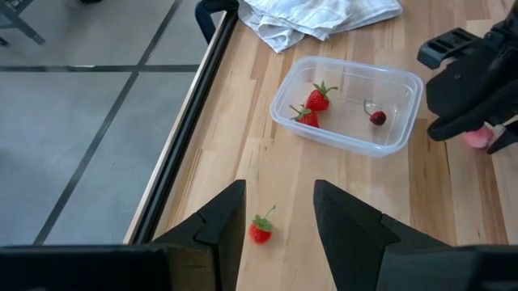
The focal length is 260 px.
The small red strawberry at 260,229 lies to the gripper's left.
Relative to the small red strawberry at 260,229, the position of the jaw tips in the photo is higher.
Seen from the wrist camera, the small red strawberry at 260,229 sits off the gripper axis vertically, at 0.145m down.
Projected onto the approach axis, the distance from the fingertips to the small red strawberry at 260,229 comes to 0.166m.
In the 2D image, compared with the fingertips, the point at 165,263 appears lower.
